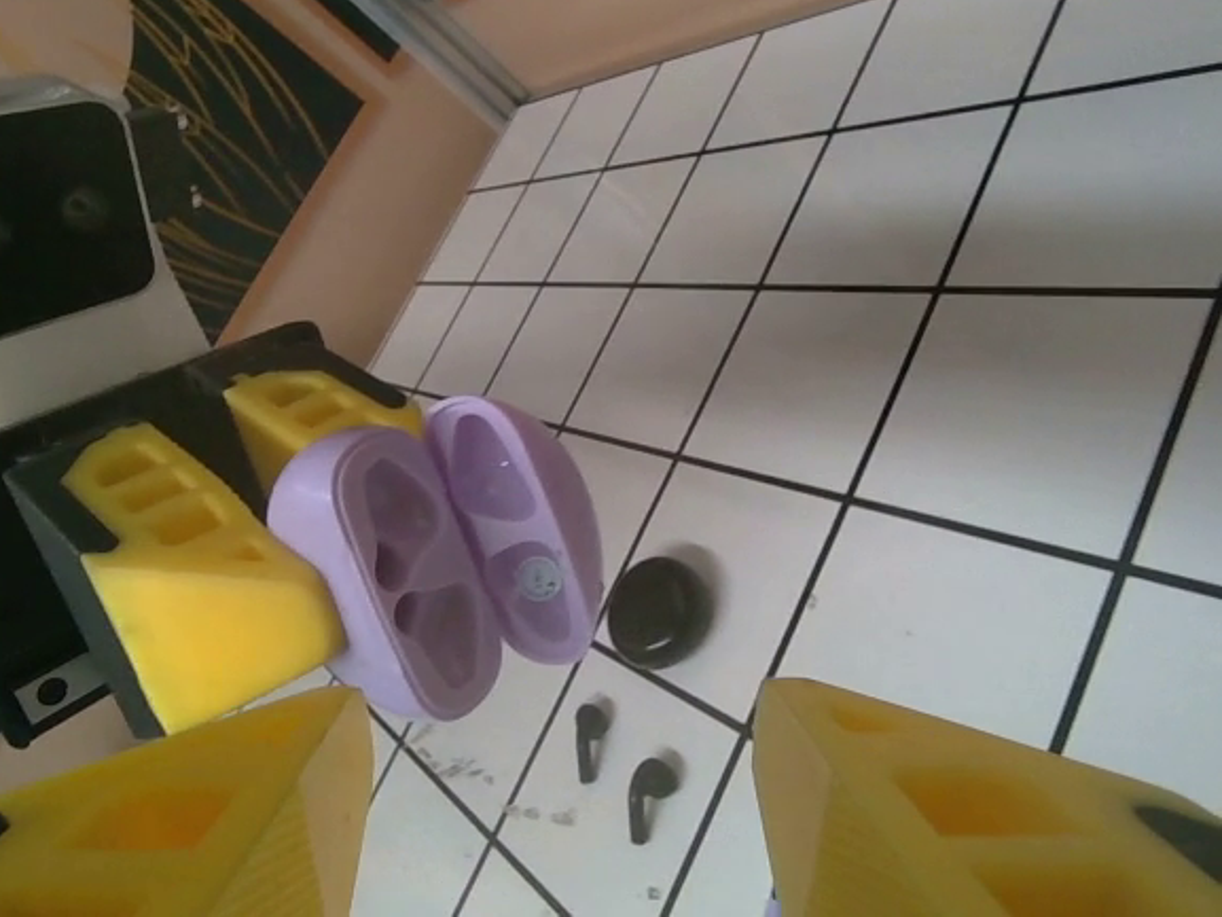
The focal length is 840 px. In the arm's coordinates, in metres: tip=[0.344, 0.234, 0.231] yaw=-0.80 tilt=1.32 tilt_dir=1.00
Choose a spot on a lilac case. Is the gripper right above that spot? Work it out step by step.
Lilac case: at (437, 558)
Where the gripper would land: below the picture
Error right in the picture: about -0.027 m
Error up in the picture: about 0.036 m
Picture right, in the arm's axes = (cos(yaw), sin(yaw)) = (cos(-0.80), sin(-0.80)) = (0.697, -0.717)
Picture up, in the arm's axes = (-sin(yaw), cos(yaw)) = (0.717, 0.697)
Move = error right * picture right + error up * picture up = -0.027 * (0.697, -0.717) + 0.036 * (0.717, 0.697) = (0.007, 0.044) m
Goal = tip + move = (0.344, 0.234) + (0.007, 0.044) = (0.351, 0.278) m
Distance to move = sqrt(0.007^2 + 0.044^2) = 0.045 m
Lined up (within 0.02 m)? 0.045 >= 0.02, so no
